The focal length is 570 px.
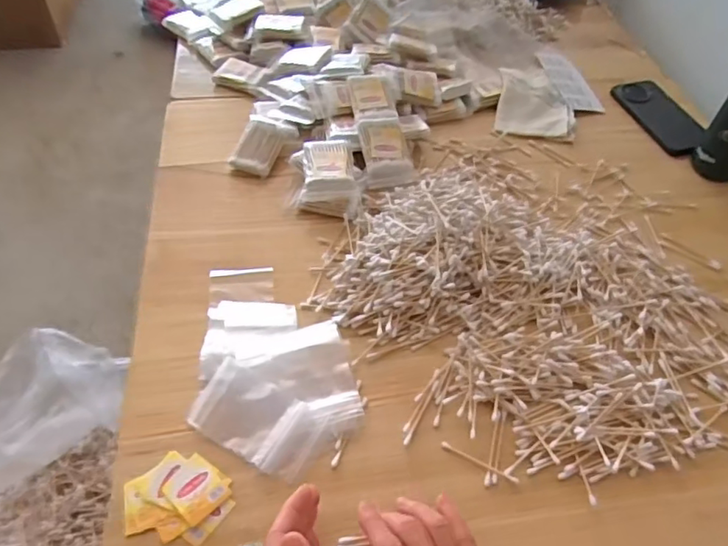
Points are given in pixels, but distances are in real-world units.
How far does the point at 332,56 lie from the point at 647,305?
21.15 inches

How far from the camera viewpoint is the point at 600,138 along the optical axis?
745 mm

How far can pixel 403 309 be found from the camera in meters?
0.558

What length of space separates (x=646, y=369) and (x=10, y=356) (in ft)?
2.797

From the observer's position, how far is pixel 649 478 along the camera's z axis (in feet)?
1.547

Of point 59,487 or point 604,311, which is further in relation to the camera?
point 59,487

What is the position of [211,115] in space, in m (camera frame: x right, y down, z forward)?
(-0.207, -0.215, 0.788)

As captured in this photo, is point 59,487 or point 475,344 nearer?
point 475,344

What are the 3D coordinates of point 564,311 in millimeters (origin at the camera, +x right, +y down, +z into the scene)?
(205, 39, 576)

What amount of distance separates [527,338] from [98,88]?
1794 millimetres

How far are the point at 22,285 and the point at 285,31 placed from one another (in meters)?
0.898

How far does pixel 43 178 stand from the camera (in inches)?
57.44

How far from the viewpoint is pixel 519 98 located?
0.777m

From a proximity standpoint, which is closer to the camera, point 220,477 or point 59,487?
point 220,477

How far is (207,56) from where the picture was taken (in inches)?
34.06

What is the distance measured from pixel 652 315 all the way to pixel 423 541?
0.322 m

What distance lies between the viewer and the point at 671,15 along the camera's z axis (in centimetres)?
92.2

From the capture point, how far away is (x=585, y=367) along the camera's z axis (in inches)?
20.70

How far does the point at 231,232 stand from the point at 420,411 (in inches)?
12.36

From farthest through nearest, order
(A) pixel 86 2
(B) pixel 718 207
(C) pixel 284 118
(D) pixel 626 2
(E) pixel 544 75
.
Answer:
(A) pixel 86 2 > (D) pixel 626 2 > (E) pixel 544 75 > (C) pixel 284 118 > (B) pixel 718 207

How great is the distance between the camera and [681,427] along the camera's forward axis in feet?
1.612

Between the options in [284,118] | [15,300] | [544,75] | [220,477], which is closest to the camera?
[220,477]

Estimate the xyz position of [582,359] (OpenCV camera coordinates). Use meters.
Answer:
(0.206, 0.081, 0.529)
